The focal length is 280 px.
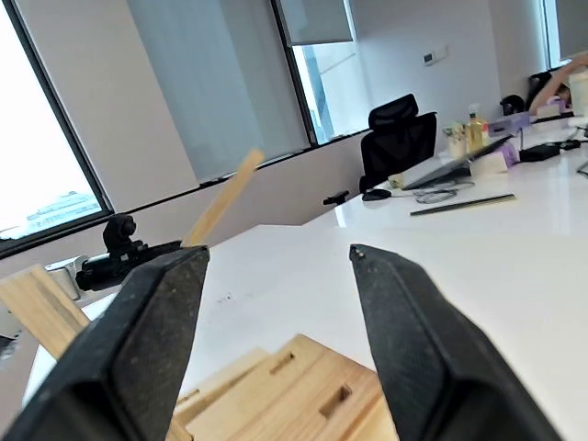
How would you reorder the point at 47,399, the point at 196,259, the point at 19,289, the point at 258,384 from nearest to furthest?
the point at 47,399 → the point at 196,259 → the point at 19,289 → the point at 258,384

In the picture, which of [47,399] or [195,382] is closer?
[47,399]

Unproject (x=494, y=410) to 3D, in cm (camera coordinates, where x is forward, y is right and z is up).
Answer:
(4.7, 3.5, -3.0)

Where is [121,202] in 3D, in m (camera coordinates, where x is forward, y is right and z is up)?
(1.317, -0.789, 0.158)

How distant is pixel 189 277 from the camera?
8.6 centimetres

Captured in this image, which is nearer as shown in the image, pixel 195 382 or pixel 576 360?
pixel 576 360

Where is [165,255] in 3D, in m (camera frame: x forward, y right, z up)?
(0.086, -0.038, -0.006)

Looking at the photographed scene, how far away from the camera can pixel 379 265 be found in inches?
3.11

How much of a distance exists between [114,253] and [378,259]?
0.393 metres

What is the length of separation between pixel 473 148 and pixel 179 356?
126.3 cm

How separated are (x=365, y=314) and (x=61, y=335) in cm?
23.9

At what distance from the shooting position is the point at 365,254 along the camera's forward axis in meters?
0.090

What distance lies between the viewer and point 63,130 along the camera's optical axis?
4.109ft

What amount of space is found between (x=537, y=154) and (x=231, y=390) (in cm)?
99.5

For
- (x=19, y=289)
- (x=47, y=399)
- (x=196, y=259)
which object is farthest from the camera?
(x=19, y=289)

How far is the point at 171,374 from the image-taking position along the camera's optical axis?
0.072m

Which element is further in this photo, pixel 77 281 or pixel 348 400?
pixel 77 281

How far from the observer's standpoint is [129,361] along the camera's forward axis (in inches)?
2.22

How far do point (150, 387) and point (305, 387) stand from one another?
9.29 inches

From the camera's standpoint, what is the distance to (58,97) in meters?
1.202

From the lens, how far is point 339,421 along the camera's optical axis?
0.740 feet

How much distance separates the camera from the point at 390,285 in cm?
7.1

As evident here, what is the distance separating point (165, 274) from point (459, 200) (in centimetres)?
77.9
